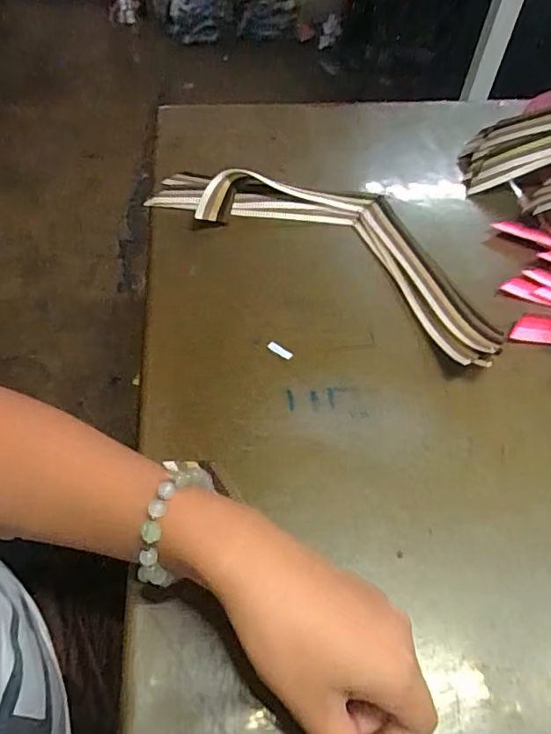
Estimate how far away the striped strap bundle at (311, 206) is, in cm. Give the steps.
Opposite edges: (165, 178), (503, 347)
Actual span ≈ 33.3 cm
Apparent span = √((503 − 165)² + (347 − 178)²) = 378 px
Focal length ≈ 510 px
Depth = focal length × actual span ÷ apparent span = 510 × 33.3 ÷ 378 = 44.9 cm
